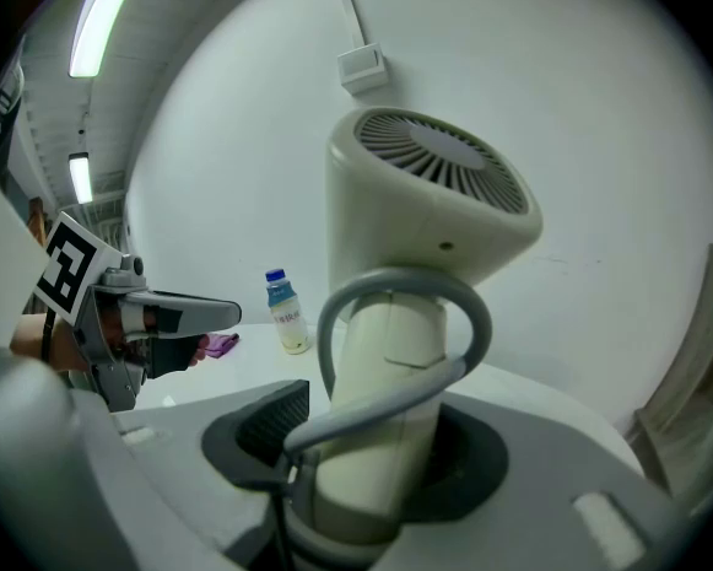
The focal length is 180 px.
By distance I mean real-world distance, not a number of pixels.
Query: Work out how far pixel column 293, row 300 is from pixel column 293, row 405. A rough figure will do.
Result: 32 cm
Query: pixel column 293, row 300 further from lens than pixel column 205, row 326
Result: yes
Query: I'd like to know how much farther pixel column 277, row 354 is than pixel column 293, row 405 from where the camera is. A rough figure will do.
Result: 33 cm
